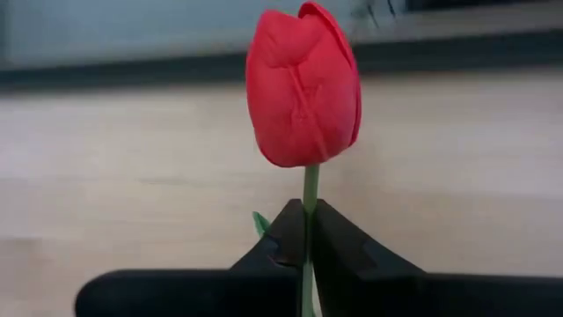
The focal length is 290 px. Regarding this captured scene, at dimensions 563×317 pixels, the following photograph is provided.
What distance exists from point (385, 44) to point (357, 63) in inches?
0.64

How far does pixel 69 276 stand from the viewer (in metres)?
0.20

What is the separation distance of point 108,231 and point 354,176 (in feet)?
0.55

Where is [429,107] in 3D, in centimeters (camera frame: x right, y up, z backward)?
(7.7, 2.7, -14.8)

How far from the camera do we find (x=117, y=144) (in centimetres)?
18.9

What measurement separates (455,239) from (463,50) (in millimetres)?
95

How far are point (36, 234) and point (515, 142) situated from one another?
0.31 metres

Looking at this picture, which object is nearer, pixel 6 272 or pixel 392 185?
pixel 392 185

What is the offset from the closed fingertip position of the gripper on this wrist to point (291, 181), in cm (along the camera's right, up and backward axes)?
(-0.5, 0.6, -5.5)

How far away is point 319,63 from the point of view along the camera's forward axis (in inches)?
3.21

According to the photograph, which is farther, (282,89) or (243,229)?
(243,229)

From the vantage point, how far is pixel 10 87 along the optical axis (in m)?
0.20

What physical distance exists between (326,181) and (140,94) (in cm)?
13.3

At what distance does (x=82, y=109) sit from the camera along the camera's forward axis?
0.641ft

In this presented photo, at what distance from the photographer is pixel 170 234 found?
18.1cm

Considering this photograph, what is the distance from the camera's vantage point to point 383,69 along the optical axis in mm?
150

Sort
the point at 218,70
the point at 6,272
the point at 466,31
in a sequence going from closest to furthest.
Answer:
1. the point at 466,31
2. the point at 218,70
3. the point at 6,272

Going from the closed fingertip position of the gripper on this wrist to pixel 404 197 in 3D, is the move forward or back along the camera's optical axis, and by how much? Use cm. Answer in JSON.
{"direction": "forward", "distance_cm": 4.2}

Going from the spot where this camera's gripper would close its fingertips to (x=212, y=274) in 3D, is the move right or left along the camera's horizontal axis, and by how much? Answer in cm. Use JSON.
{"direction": "left", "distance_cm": 1.9}

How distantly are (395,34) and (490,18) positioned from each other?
0.04 meters

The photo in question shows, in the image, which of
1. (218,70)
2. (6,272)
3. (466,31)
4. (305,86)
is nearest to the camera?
(305,86)

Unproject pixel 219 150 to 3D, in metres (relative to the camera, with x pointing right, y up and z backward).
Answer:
(-0.039, 0.006, -0.174)

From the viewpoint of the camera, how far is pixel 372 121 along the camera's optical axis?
6.08 inches

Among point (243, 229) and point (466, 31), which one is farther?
point (243, 229)

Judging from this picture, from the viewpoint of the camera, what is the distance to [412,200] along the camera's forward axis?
0.15m

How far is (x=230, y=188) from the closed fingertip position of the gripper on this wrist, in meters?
0.08

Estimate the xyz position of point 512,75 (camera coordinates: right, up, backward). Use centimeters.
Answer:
(11.4, 4.2, -14.0)
